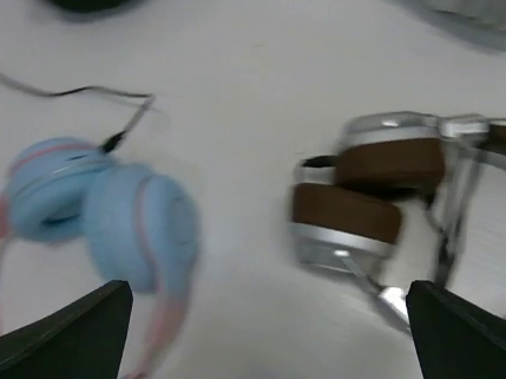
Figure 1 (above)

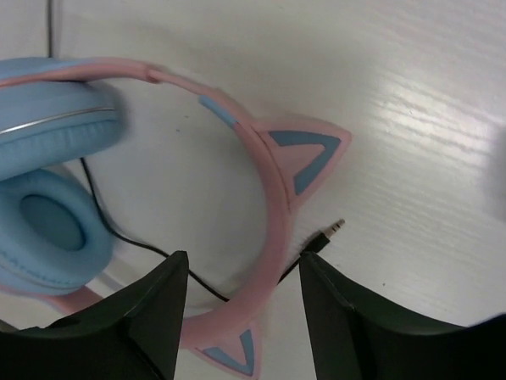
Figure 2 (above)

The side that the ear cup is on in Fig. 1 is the right.
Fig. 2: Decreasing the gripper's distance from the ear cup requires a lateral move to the left.
